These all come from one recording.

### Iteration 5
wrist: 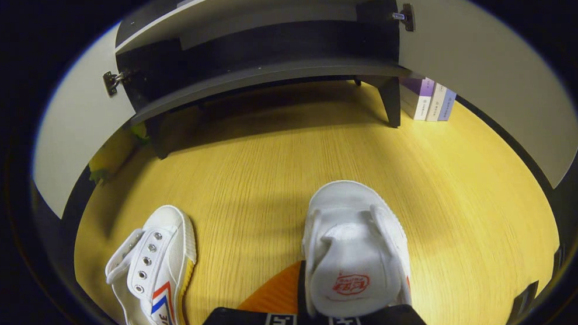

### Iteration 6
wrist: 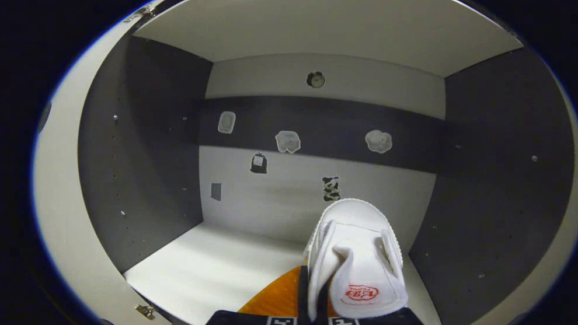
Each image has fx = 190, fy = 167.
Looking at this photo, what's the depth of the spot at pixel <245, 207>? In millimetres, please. around 366 mm
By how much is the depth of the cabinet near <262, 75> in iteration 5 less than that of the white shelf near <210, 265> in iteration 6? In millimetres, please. 34 mm
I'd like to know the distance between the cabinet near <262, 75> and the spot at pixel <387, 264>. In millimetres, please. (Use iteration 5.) around 258 mm
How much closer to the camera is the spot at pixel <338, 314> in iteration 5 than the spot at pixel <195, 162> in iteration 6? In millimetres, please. 314 mm
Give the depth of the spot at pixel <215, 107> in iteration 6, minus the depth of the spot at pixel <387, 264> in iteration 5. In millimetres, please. 266 mm
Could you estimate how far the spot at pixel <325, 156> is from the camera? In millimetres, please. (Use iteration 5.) around 260 mm
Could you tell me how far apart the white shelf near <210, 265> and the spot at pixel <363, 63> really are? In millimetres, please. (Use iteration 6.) around 489 mm
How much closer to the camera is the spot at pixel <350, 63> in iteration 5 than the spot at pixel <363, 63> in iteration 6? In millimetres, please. 56 mm
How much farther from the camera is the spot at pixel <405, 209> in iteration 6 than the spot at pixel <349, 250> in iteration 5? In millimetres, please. 185 mm
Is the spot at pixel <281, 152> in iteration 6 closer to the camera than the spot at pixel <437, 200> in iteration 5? nope
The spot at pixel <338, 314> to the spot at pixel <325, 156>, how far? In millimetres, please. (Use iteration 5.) around 225 mm
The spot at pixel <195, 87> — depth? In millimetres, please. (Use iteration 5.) around 251 mm
